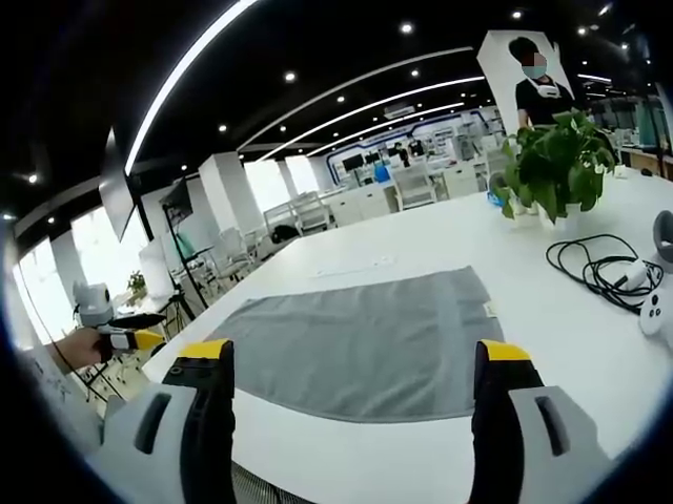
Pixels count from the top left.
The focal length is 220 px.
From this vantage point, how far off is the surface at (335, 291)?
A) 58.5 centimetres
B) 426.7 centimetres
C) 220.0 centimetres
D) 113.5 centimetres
A
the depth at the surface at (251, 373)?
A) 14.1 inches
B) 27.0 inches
A
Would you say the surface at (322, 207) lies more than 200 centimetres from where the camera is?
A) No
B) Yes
B
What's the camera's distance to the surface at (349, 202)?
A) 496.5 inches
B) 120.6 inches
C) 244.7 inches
B
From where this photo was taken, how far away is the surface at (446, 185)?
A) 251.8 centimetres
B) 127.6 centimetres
A
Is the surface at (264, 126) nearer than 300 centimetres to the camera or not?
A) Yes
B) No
B
